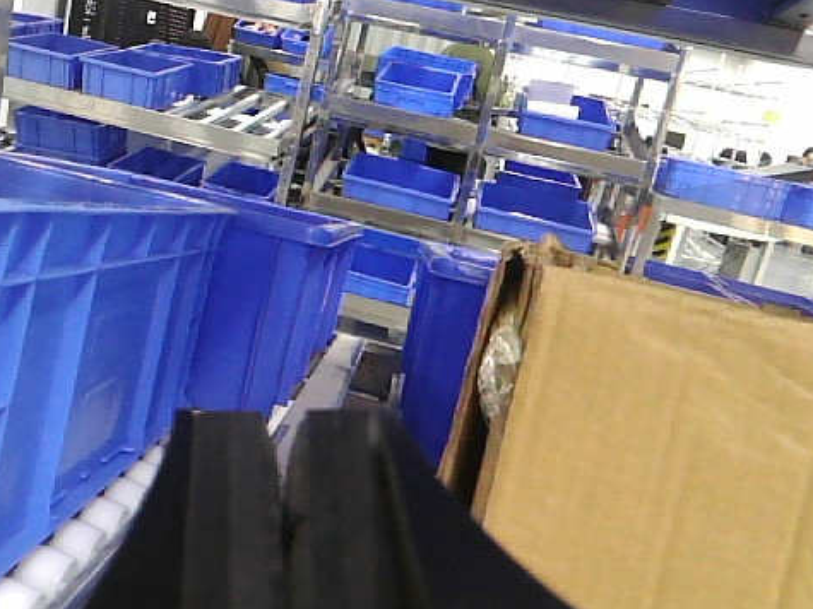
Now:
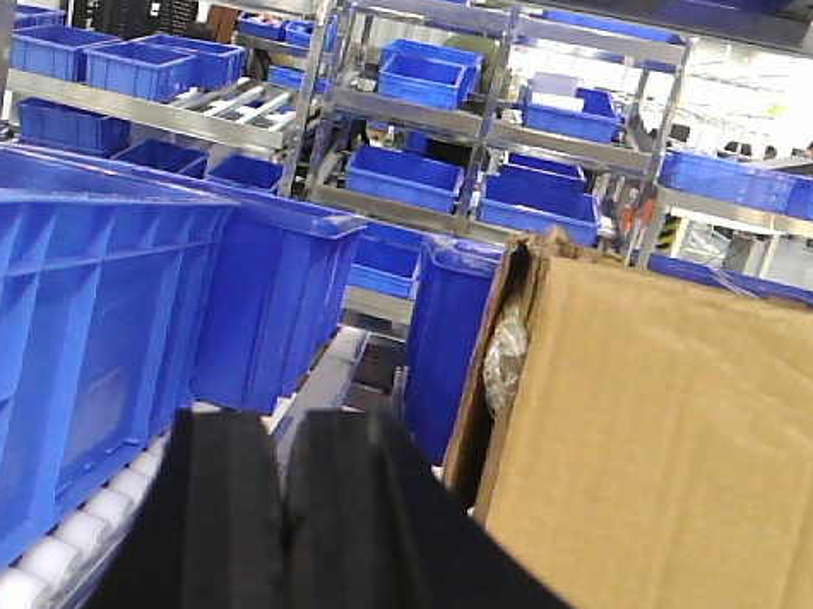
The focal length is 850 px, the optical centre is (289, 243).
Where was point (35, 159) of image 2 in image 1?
[31, 168]
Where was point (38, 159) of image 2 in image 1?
[34, 168]
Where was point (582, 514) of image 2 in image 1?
[578, 522]
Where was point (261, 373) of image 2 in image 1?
[257, 381]
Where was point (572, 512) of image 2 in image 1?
[567, 520]
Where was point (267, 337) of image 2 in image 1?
[264, 346]
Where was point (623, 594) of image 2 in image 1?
[619, 602]
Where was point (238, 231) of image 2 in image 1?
[235, 239]
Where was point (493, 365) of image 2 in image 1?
[488, 373]
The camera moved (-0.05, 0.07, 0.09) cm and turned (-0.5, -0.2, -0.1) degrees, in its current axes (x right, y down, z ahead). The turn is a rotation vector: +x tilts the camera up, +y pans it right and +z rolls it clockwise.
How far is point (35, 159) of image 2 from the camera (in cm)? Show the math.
Match in image 1: (31, 168)
Lens distortion: small
Corrected for the turn = (31, 168) rotated by (0.5, 0.2, 0.1) degrees = (34, 160)
Parallax in x = 34 - 35 = -1 px, too small to triangulate
Depth ~ 64.6 cm
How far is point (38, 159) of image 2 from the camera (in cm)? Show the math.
Match in image 1: (34, 168)
Lens distortion: small
Corrected for the turn = (34, 168) rotated by (0.5, 0.2, 0.1) degrees = (37, 160)
Parallax in x = 37 - 38 = -1 px, too small to triangulate
Depth ~ 64.6 cm
